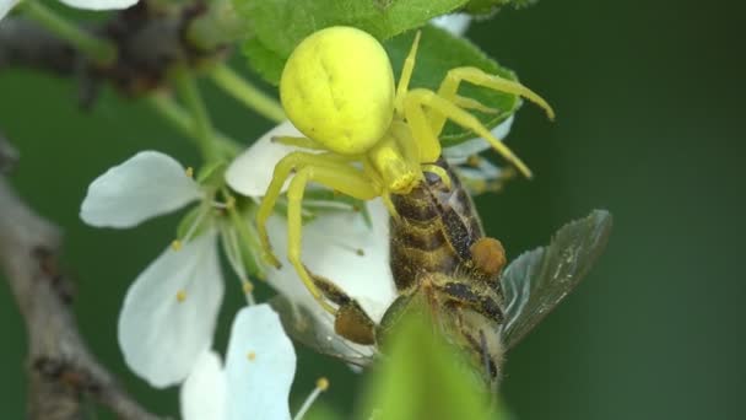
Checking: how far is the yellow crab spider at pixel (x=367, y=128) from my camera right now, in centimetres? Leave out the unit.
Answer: 13.3
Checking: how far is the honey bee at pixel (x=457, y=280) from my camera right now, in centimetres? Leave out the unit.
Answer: 13.3
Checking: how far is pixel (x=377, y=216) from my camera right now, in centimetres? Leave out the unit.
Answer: 14.8
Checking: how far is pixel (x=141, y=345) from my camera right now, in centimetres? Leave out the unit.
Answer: 15.7
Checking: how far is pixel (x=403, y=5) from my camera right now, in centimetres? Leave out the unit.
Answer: 13.2
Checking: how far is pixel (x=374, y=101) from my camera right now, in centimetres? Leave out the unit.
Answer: 13.2
